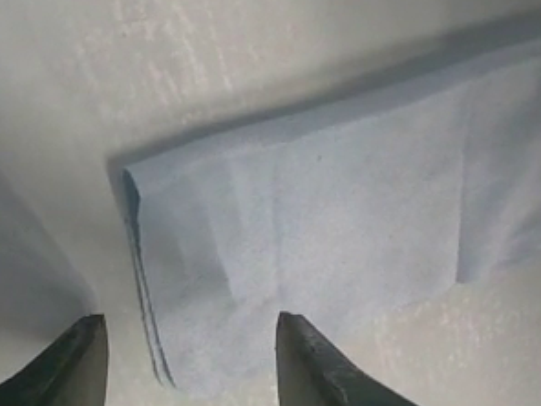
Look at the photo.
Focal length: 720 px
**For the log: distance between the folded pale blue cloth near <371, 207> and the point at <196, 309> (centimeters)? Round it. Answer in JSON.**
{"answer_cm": 5}

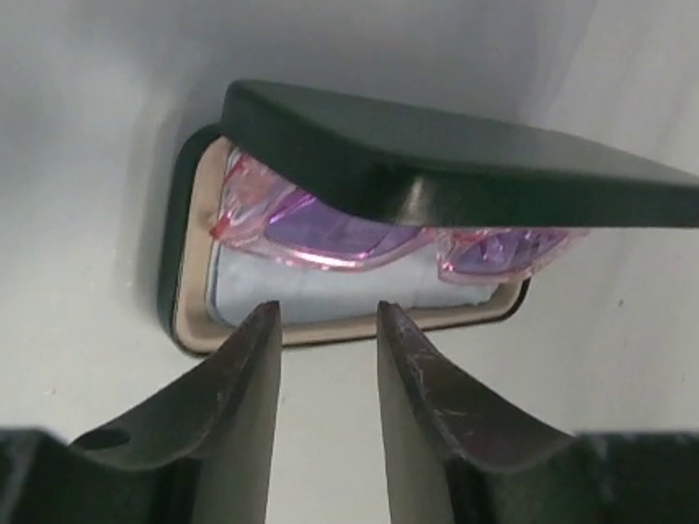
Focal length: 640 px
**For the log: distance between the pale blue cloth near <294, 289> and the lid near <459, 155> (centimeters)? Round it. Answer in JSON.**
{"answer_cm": 10}

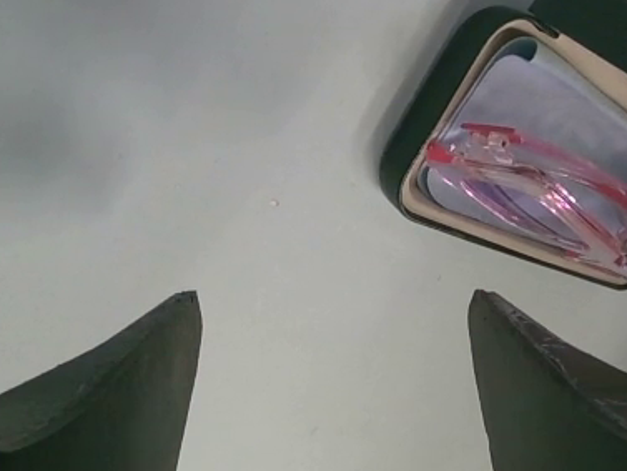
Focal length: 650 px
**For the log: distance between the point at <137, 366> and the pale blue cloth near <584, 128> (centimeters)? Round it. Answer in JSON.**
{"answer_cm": 19}

